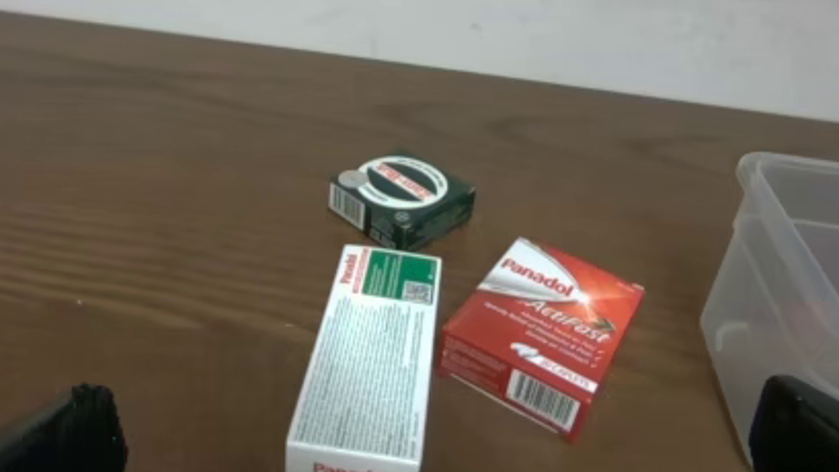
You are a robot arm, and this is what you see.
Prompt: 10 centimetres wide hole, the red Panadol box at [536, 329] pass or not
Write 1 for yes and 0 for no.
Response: 1

